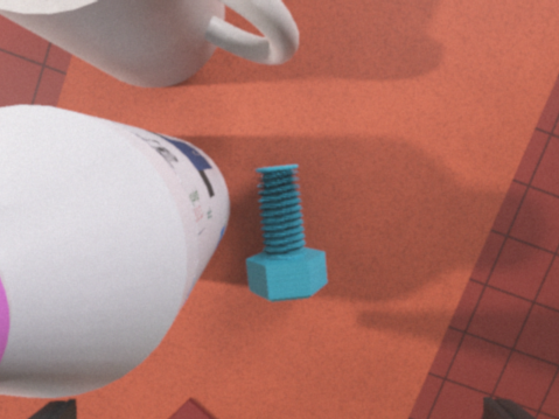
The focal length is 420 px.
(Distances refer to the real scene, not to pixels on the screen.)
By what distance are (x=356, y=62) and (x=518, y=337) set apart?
0.524ft

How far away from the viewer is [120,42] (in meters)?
0.126

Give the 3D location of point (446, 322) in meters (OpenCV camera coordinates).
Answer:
(0.084, 0.057, 0.215)

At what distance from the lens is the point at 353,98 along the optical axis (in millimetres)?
201

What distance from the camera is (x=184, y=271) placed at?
0.310ft

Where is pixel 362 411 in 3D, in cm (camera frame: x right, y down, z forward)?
(4.3, 10.4, 21.9)

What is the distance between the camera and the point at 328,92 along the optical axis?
0.656ft

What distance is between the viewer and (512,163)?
0.206 meters

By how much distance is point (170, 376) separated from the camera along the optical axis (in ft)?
0.700

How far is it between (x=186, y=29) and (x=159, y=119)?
0.061m

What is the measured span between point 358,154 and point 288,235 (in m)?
0.055

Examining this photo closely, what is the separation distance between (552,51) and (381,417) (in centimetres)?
19.7

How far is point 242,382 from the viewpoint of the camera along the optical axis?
0.215 m

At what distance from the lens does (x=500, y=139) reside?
0.672 ft
